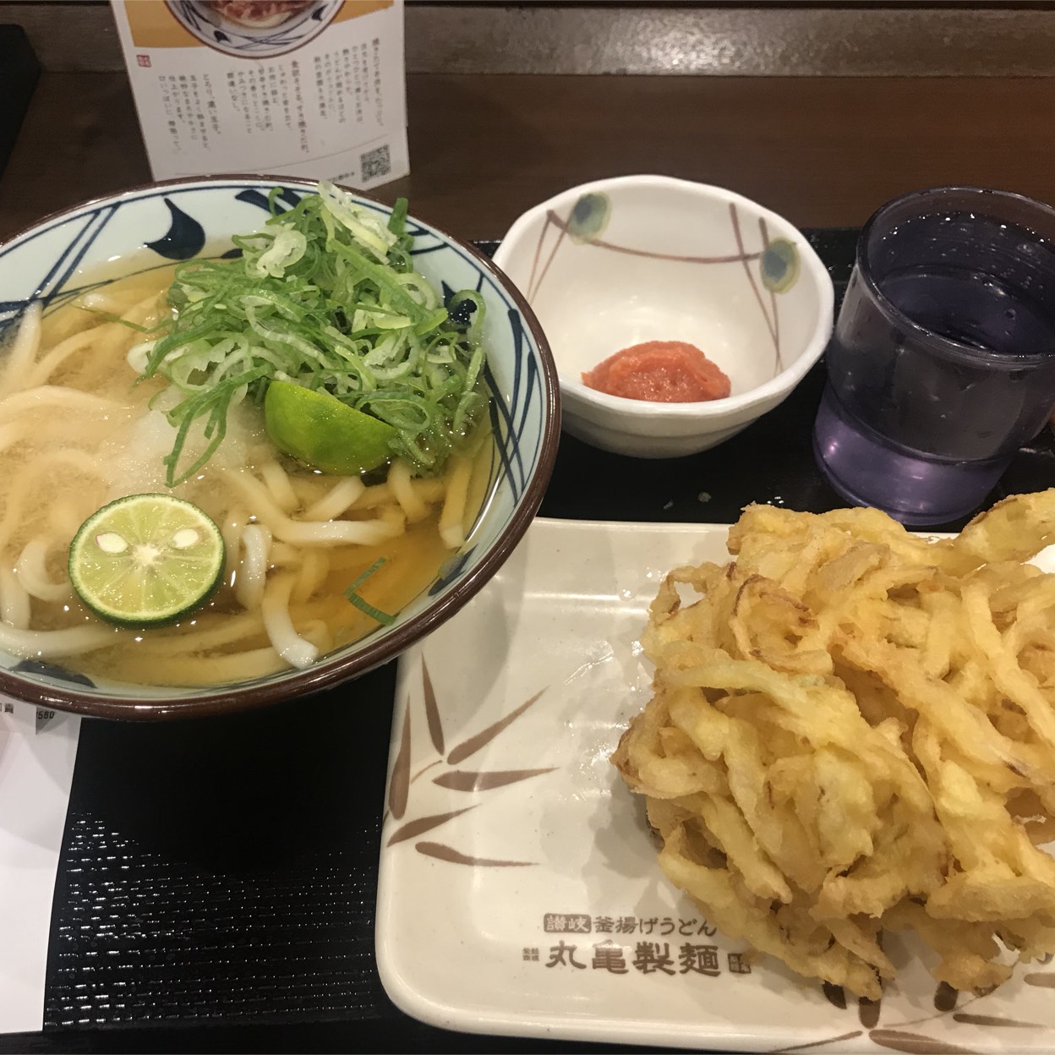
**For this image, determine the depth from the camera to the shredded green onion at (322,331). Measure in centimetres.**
33.7

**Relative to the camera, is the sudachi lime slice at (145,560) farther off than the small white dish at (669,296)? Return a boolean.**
false

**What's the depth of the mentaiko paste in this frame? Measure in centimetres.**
39.1

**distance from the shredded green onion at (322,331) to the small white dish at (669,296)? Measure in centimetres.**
14.4

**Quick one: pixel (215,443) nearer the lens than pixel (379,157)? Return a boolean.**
true

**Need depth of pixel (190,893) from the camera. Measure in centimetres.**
30.1

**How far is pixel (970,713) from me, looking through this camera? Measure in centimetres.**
27.2

